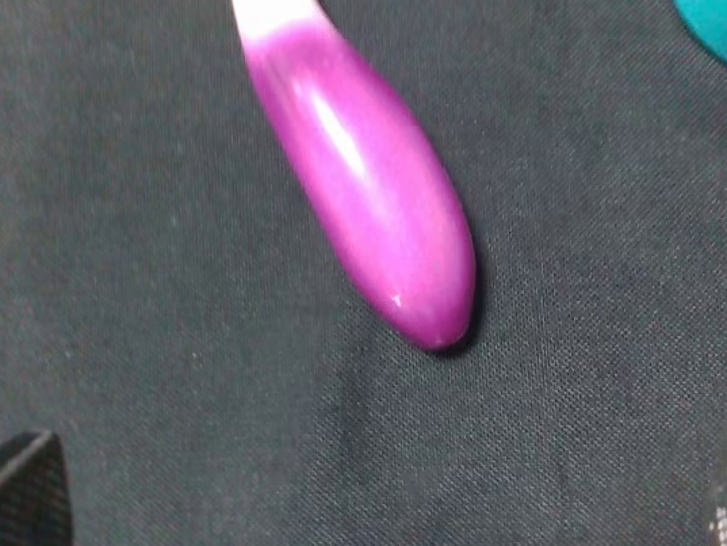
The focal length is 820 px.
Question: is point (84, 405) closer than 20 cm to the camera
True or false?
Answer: false

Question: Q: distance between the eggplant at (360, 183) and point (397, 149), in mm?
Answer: roughly 18 mm

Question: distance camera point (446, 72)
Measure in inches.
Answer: roughly 13.1 in

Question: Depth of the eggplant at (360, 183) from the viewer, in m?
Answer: roughly 0.293 m

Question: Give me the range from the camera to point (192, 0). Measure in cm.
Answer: roughly 34.1 cm

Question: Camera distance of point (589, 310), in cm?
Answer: roughly 31.5 cm

